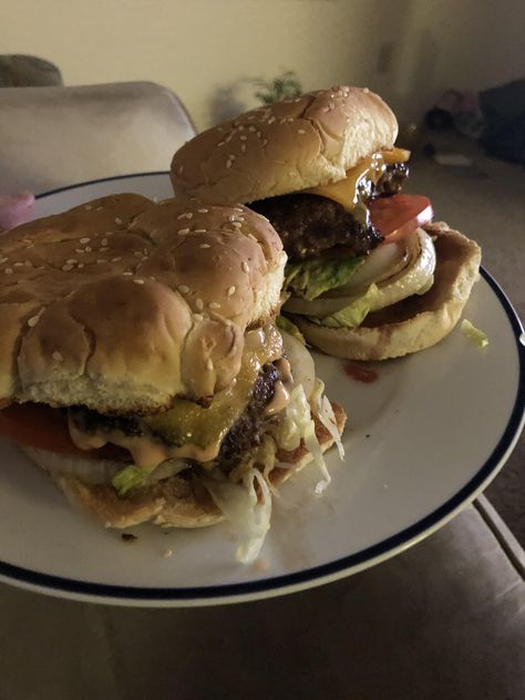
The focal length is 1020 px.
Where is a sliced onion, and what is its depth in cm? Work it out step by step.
Pixel: (385, 287)
Edges: (290, 312), (434, 259)
Span in the image = √((434 - 290)² + (312 - 259)²) = 153 px
Actual span ≈ 6.9 cm
Distance from the camera = focal length · actual span / span in the image = 1020 · 6.9 / 153 = 46.0 cm
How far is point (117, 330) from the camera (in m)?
0.331
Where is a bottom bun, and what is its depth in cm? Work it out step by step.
Pixel: (166, 492)
Edges: (71, 503), (332, 443)
Span in the image = √((332 - 71)² + (503 - 443)²) = 268 px
Actual span ≈ 9.5 cm
Distance from the camera = focal length · actual span / span in the image = 1020 · 9.5 / 268 = 36.2 cm
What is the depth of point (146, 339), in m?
0.330
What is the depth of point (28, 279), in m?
0.354
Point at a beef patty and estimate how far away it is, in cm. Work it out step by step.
Pixel: (233, 439)
Edges: (80, 428), (266, 419)
Span in the image = √((266 - 80)² + (428 - 419)²) = 186 px
Actual span ≈ 6.6 cm
Distance from the camera = focal length · actual span / span in the image = 1020 · 6.6 / 186 = 36.2 cm
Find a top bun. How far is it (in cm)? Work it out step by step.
Pixel: (285, 146)
Edges: (172, 179), (393, 115)
Span in the image = √((393 - 172)² + (179 - 115)²) = 230 px
Actual span ≈ 9.8 cm
Distance from the camera = focal length · actual span / span in the image = 1020 · 9.8 / 230 = 43.5 cm
